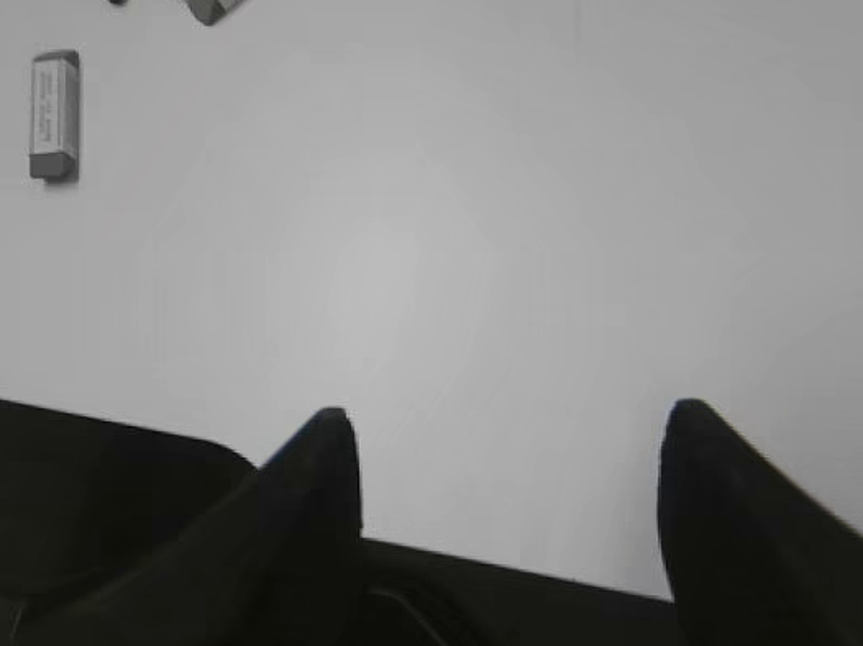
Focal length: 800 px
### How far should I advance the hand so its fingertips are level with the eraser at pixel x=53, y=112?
24.1 cm ahead.

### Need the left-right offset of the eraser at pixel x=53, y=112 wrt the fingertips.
Something like 18.5 cm to the left.

